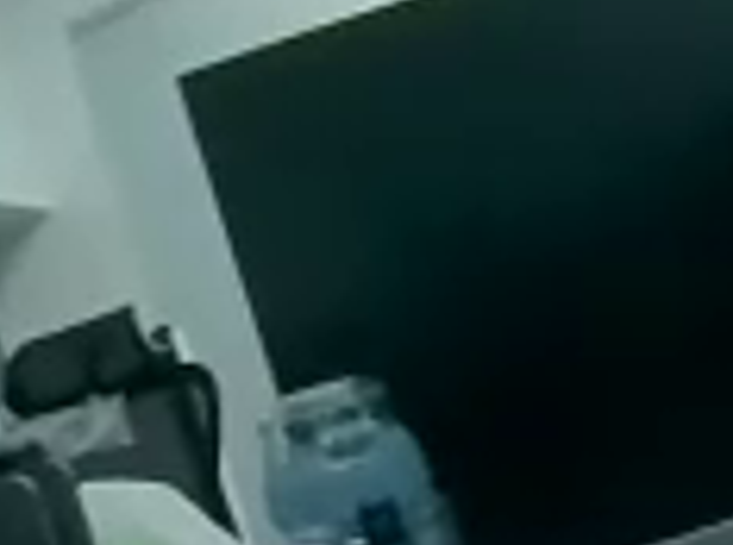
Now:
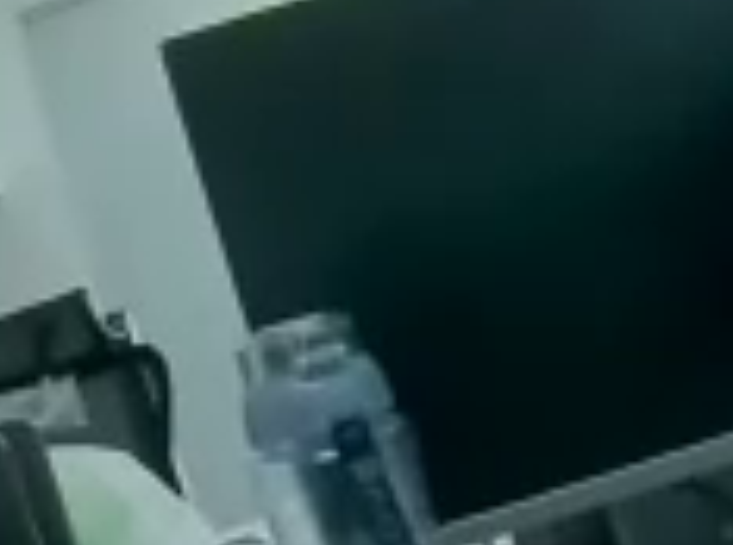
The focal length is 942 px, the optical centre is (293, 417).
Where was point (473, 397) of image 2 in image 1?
[524, 453]
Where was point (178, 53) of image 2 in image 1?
[200, 86]
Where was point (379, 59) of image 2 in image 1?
[414, 87]
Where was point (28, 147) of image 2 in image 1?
[80, 159]
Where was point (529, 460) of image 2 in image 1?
[582, 523]
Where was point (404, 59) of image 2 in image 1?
[442, 86]
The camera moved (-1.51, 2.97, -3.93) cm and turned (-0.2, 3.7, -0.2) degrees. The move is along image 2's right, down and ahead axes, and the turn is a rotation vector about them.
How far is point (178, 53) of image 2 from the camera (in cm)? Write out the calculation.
Match in image 1: (200, 86)
Lens distortion: too large to triangulate
Depth by eye ≈ 50.1 cm
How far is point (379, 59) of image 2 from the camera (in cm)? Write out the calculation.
Match in image 1: (414, 87)
Lens distortion: too large to triangulate
Depth by eye ≈ 49.8 cm
